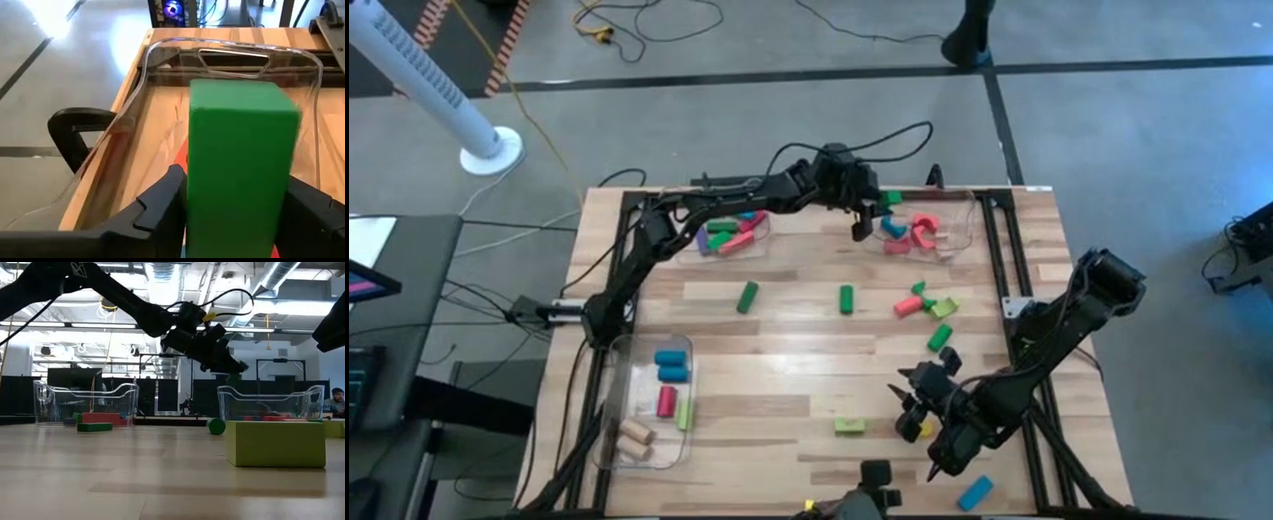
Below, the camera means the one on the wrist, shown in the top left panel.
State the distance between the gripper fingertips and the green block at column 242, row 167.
3.5 cm
